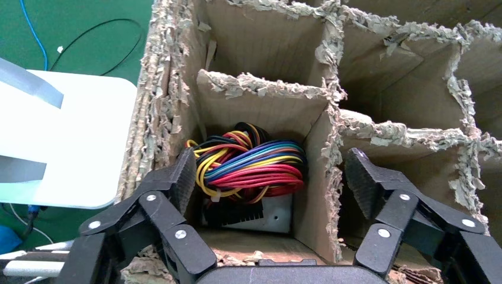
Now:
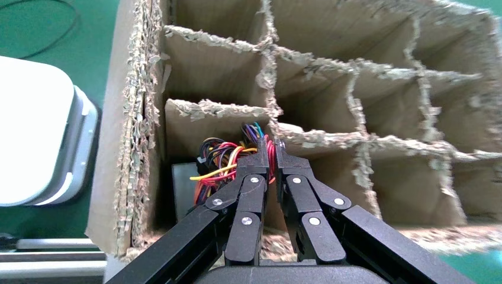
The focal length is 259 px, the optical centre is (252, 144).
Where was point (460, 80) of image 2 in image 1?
out of view
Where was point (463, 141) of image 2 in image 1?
out of view
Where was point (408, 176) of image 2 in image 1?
out of view
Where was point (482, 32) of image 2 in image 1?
out of view
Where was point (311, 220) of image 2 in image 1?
on the gripper
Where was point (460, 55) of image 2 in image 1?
out of view
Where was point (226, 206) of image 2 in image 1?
on the gripper
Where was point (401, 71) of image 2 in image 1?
out of view
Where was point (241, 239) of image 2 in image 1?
on the gripper
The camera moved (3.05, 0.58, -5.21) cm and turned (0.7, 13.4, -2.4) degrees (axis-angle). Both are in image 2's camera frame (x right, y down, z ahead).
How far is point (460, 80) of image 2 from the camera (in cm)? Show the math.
In image 1: out of view, so can't triangulate
Depth ~ 30.6 cm
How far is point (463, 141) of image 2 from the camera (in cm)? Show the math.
In image 1: out of view, so can't triangulate
Depth ~ 32.0 cm
